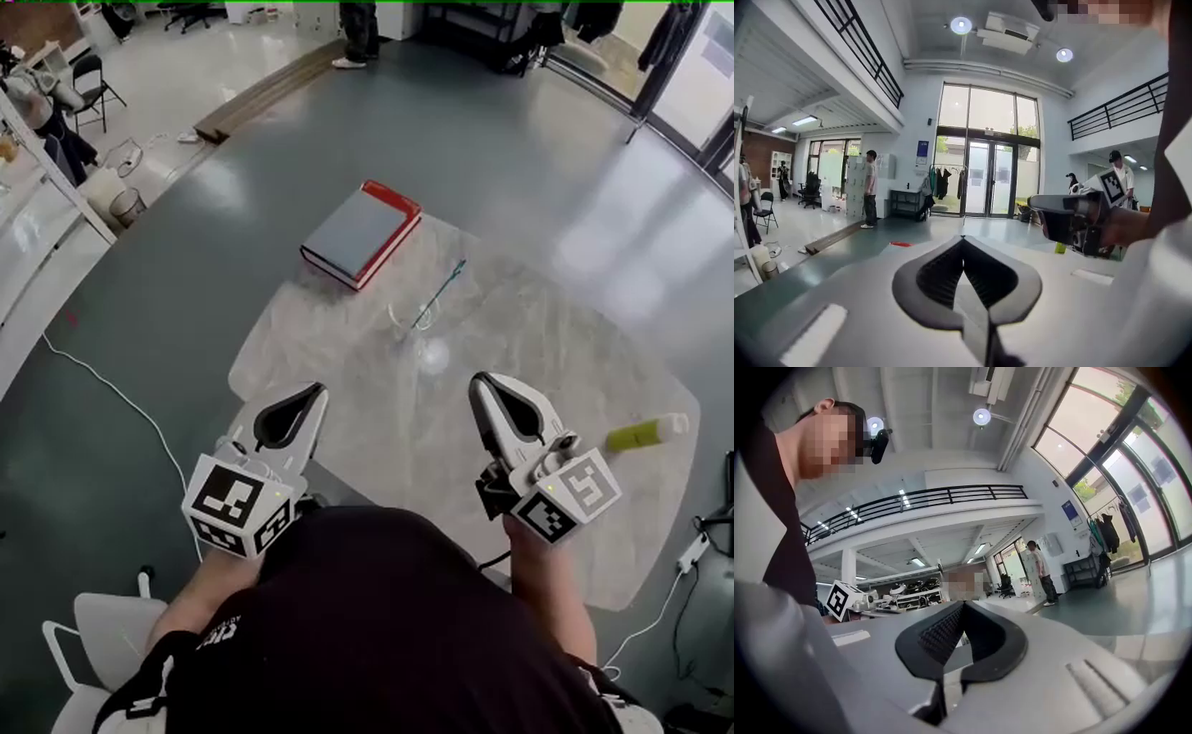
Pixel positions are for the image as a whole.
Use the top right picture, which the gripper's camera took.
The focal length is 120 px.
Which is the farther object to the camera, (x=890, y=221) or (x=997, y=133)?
(x=997, y=133)

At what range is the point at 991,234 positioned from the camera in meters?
2.68

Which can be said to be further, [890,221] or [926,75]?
[926,75]

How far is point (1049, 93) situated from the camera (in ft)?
11.54

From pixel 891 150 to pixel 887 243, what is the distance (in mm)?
2521

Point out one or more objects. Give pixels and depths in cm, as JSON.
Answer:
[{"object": "hall", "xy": [869, 189], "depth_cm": 201.9}]

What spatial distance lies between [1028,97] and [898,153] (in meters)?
4.96

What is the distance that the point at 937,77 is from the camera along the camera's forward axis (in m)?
3.23

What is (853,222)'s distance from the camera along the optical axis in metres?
2.49

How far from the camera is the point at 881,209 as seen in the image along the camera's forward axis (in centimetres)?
276.0

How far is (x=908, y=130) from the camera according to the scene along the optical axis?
3.22 metres

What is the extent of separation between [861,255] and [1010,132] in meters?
4.71

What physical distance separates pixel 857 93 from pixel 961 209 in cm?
368.9

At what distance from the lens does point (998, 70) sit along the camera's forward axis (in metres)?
2.98

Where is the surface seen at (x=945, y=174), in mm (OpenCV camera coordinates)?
(-452, -224, 3227)

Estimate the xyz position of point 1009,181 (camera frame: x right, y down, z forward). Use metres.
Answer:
(1.495, -0.055, 3.844)

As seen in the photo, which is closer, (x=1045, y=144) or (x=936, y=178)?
(x=936, y=178)

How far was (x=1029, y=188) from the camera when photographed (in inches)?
152.19
